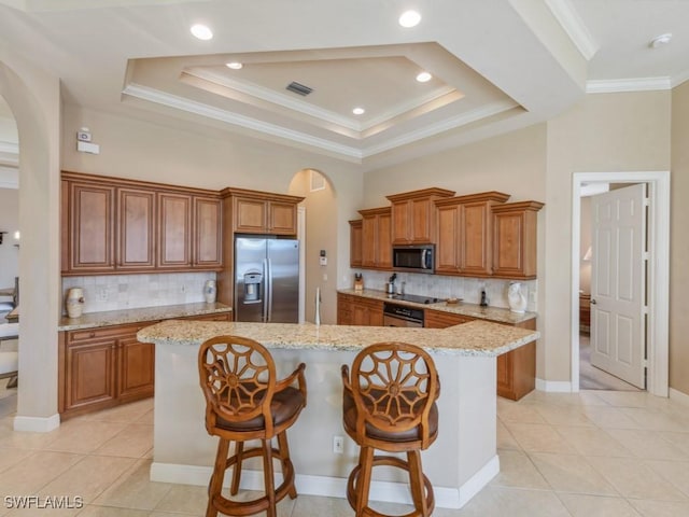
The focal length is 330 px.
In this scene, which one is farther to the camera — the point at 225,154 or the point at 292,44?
the point at 225,154

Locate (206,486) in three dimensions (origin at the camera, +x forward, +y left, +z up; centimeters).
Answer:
(221, 92, -151)

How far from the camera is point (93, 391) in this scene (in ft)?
10.3

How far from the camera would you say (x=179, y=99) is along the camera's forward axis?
369 cm

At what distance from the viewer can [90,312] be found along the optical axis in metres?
3.57

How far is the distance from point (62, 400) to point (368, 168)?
5.09m

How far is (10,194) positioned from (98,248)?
6.53 metres

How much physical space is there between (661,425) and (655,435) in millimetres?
270

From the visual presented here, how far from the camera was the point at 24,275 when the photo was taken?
2883 millimetres

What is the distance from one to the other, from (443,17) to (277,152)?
320 cm

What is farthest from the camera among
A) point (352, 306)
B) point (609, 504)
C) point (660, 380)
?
point (352, 306)

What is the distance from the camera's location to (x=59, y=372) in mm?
2973

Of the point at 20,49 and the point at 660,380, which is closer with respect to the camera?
the point at 20,49

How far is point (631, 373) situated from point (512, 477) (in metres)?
2.75

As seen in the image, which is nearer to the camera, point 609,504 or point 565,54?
point 609,504

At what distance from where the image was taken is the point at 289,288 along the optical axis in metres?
4.48

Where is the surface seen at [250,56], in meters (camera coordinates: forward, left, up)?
(3.01, 0.85, 1.82)

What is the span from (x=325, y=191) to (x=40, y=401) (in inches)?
186

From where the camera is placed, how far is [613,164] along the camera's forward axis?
145 inches

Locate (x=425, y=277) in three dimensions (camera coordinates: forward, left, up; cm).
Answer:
(506, -124, -29)

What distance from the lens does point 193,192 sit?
3979 millimetres

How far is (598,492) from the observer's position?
7.13ft

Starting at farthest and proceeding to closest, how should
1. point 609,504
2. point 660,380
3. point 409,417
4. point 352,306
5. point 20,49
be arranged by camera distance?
1. point 352,306
2. point 660,380
3. point 20,49
4. point 609,504
5. point 409,417
